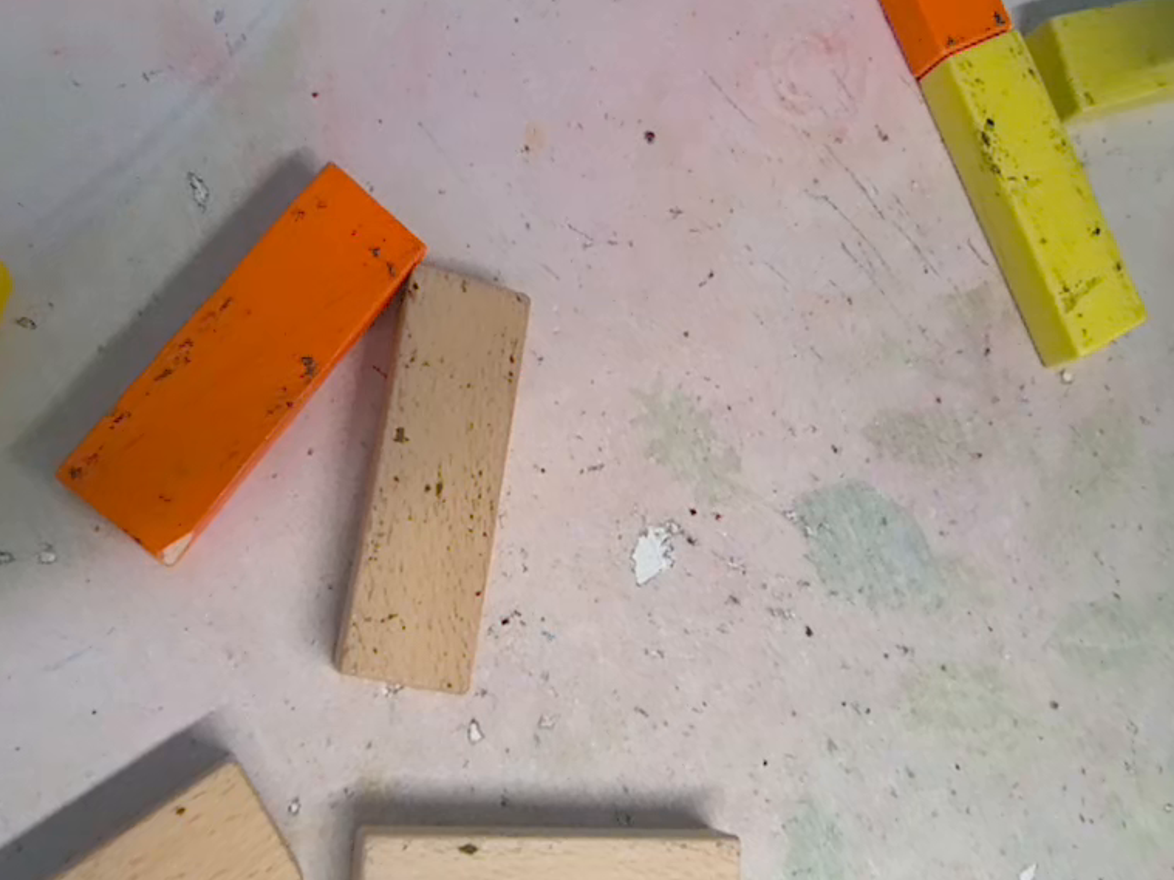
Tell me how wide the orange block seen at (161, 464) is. 1.1 inches
